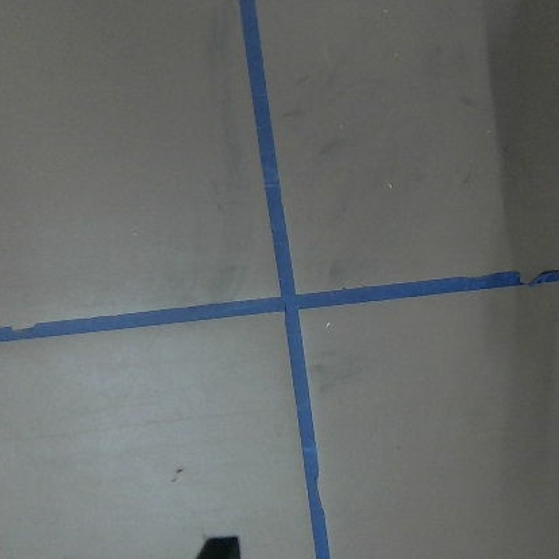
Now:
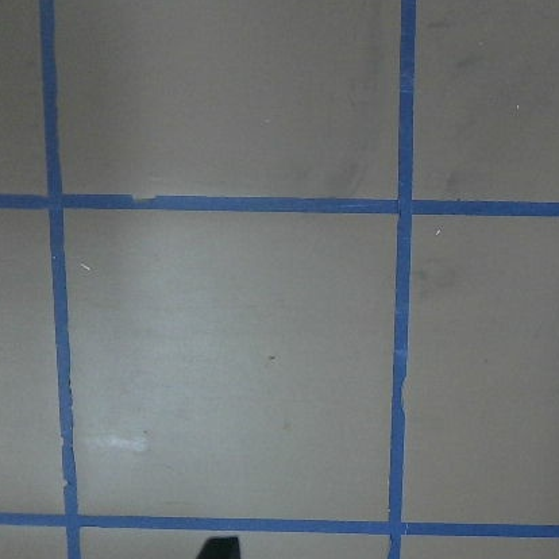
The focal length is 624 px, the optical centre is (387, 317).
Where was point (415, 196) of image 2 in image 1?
[298, 290]
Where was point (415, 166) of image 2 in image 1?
[293, 261]
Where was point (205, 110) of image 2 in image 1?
[70, 232]
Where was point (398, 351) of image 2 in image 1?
[307, 449]
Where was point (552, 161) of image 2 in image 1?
[436, 237]
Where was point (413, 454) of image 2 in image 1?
[339, 549]
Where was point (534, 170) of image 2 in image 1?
[417, 249]
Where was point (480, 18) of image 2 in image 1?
[336, 100]
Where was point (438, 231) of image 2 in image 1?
[328, 323]
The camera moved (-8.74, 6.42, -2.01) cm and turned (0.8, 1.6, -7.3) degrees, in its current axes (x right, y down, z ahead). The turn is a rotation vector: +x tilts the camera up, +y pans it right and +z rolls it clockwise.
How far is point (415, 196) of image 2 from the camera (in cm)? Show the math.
Same point in image 1: (298, 290)
Lens distortion: small
Without the rotation = (298, 290) rotated by (-0.8, -1.6, 7.3) degrees = (284, 286)
Parallax in x = 284 - 415 = -131 px
Pixels from centre = 284 - 387 = -103 px
Depth = (focal length × move right - pixels from centre × move ahead) / parallax = (624 × (-8.74) - (-103) × (-2.01)) / (-131) = (-5453.76 - 207.03) / (-131) = -5660.79 / (-131) = 43.2 cm
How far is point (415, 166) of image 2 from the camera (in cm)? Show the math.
Same point in image 1: (293, 261)
Lens distortion: small
Without the rotation = (293, 261) rotated by (-0.8, -1.6, 7.3) degrees = (283, 257)
Parallax in x = 283 - 415 = -132 px
Pixels from centre = 283 - 387 = -104 px
Depth = (focal length × move right - pixels from centre × move ahead) / parallax = (624 × (-8.74) - (-104) × (-2.01)) / (-132) = (-5453.76 - 209.04) / (-132) = -5662.8 / (-132) = 42.9 cm
